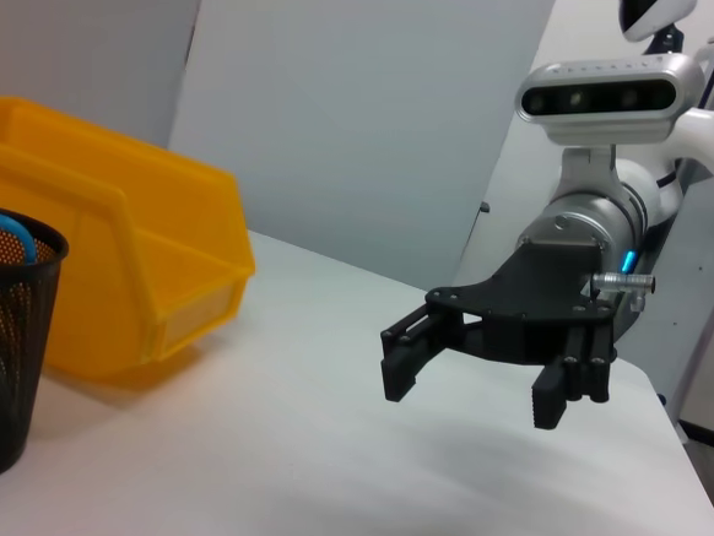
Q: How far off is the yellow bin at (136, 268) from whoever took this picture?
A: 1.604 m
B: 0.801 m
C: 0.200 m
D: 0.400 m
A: D
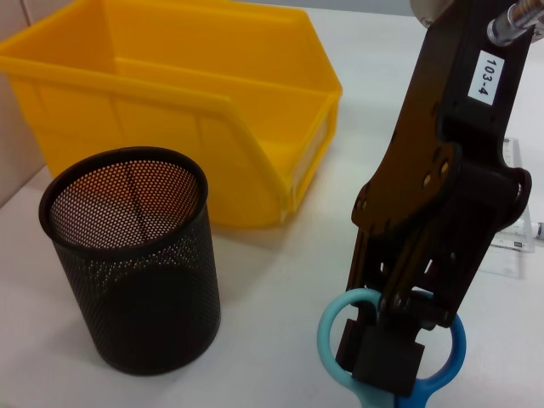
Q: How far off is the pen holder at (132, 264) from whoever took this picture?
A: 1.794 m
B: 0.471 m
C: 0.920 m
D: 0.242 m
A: D
